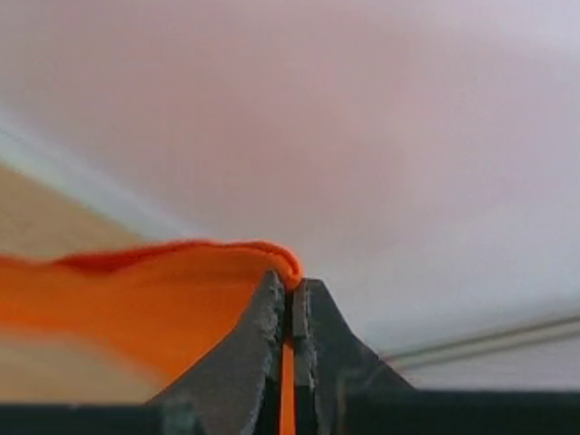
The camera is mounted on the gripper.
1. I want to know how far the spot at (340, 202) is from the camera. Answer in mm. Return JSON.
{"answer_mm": 751}
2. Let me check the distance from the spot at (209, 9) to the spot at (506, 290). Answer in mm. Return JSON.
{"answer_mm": 569}
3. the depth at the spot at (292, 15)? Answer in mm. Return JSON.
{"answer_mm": 536}
